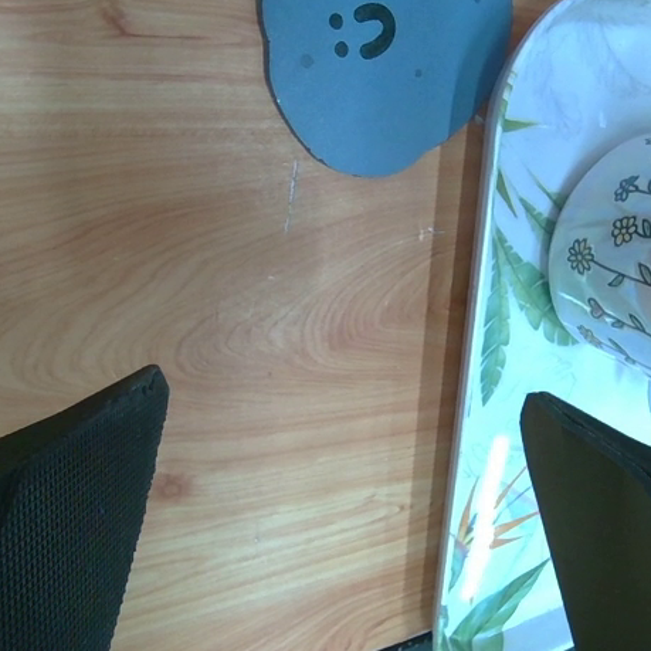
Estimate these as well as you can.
the grey-blue coaster @ (x=386, y=37) forward offset from the jaw tips along the approach axis (mm): 97
forward gap from the gripper tips along the approach axis to the tray @ (x=603, y=82) (mm): 125
the tray @ (x=603, y=82) horizontal side vs hand: right
left or right from the gripper to the grey-blue coaster @ (x=386, y=37): right
